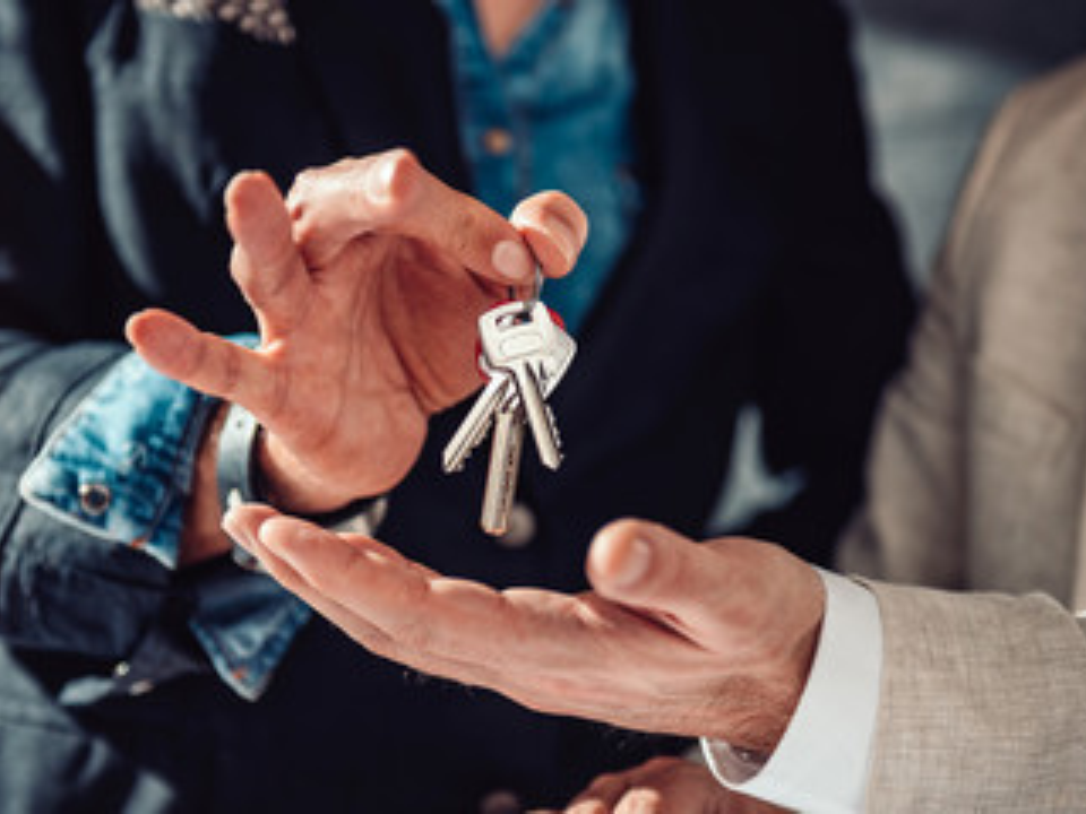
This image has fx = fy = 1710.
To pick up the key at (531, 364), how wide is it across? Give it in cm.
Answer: About 2.6 cm
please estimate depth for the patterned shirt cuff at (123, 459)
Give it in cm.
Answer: About 60.3 cm
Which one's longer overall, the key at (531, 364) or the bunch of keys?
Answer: The bunch of keys
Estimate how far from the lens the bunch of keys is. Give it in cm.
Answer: About 52.2 cm
